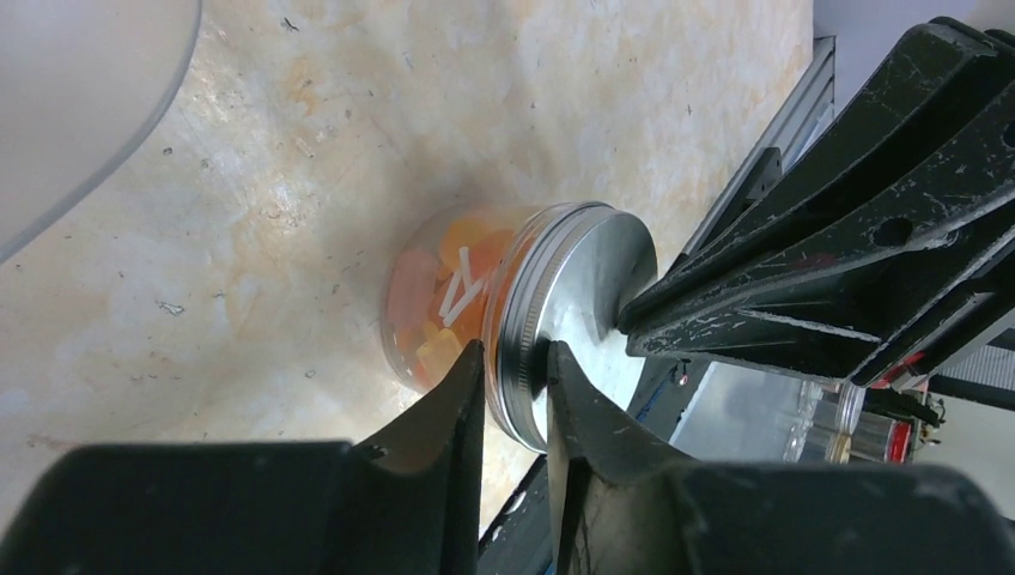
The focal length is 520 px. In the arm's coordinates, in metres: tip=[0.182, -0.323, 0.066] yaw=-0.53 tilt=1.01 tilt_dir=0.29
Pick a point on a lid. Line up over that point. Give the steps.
Lid: at (587, 270)
Where the gripper would land: (516, 354)
Gap right in the picture ≈ 0.021 m
Gap up in the picture ≈ 0.023 m
Picture right, in the arm's axes = (cos(yaw), sin(yaw)) = (cos(-0.53), sin(-0.53)) = (0.863, -0.506)
Picture up, in the arm's axes = (-sin(yaw), cos(yaw)) = (0.506, 0.863)
Move = gap right × picture right + gap up × picture up = 0.021 × (0.863, -0.506) + 0.023 × (0.506, 0.863) = (0.030, 0.009) m
Goal = tip + move = (0.182, -0.323) + (0.030, 0.009) = (0.212, -0.314) m
Length of the move = √(0.030² + 0.009²) = 0.031 m
Lined up before the move (within 0.02 m)? 0.031 ≥ 0.02, so no
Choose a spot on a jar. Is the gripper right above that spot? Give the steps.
Jar: at (516, 276)
Where the gripper would land: (516, 354)
Gap right in the picture ≈ 0.001 m
Gap up in the picture ≈ 0.022 m
Picture right, in the arm's axes = (cos(yaw), sin(yaw)) = (cos(-0.53), sin(-0.53)) = (0.863, -0.506)
Picture up, in the arm's axes = (-sin(yaw), cos(yaw)) = (0.506, 0.863)
Move = gap right × picture right + gap up × picture up = 0.001 × (0.863, -0.506) + 0.022 × (0.506, 0.863) = (0.012, 0.018) m
Goal = tip + move = (0.182, -0.323) + (0.012, 0.018) = (0.194, -0.305) m
Length of the move = √(0.012² + 0.018²) = 0.022 m
Lined up (within 0.02 m)? 0.022 ≥ 0.02, so no
